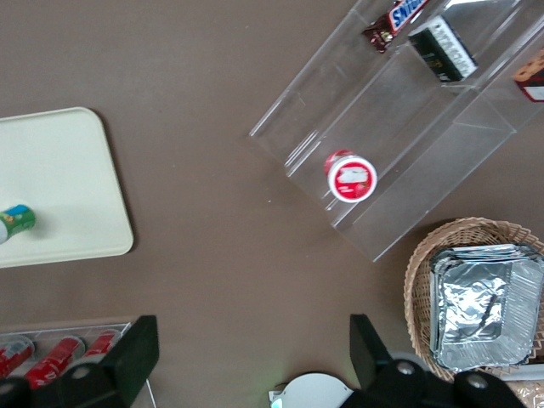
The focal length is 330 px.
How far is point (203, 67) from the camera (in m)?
0.514
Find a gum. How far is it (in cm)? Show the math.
Location: (15, 221)
Edge pixels: (7, 209), (19, 232)
Size in the image = sqrt((19 - 7)^2 + (232 - 209)^2) = 26 px
Actual size ≈ 4.6 cm
Distance = focal length * actual size / size in the image = 330 * 4.6 / 26 = 58.4 cm
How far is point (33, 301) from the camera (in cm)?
65.3
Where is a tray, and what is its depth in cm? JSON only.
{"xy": [59, 178], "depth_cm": 57.5}
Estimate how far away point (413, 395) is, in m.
0.084
